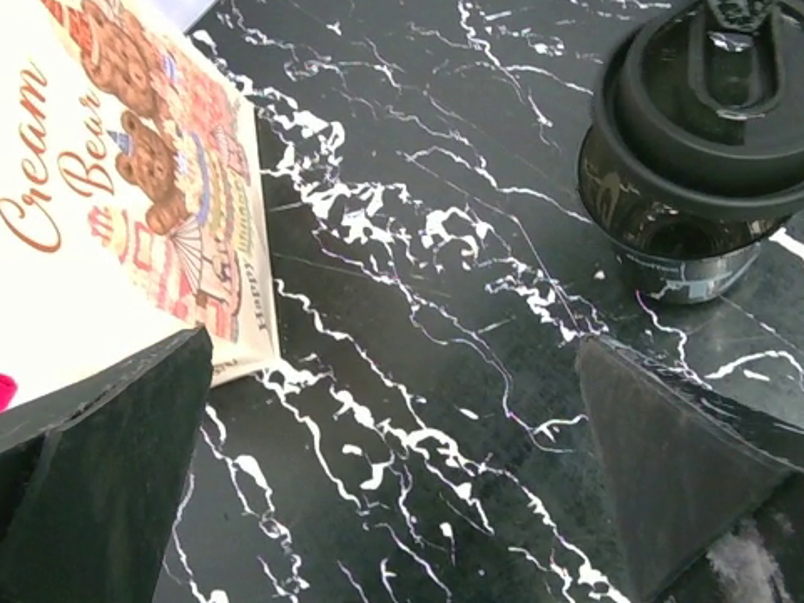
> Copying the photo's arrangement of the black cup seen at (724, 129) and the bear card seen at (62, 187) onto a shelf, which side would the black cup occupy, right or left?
right
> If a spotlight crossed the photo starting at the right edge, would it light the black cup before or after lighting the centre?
before
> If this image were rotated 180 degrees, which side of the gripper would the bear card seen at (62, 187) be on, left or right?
right
